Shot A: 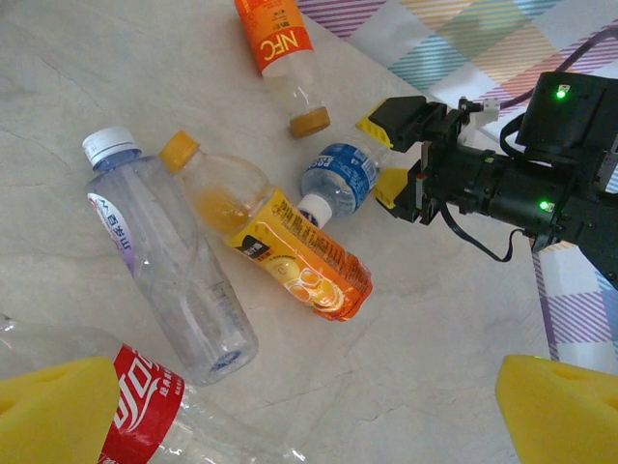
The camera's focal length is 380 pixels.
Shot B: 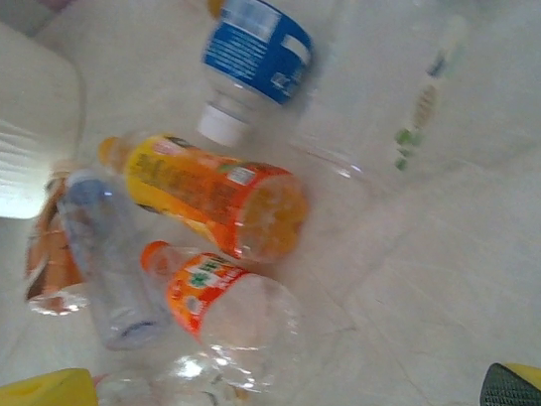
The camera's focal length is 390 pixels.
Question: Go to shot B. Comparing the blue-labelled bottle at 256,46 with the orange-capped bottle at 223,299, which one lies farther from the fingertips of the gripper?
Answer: the blue-labelled bottle

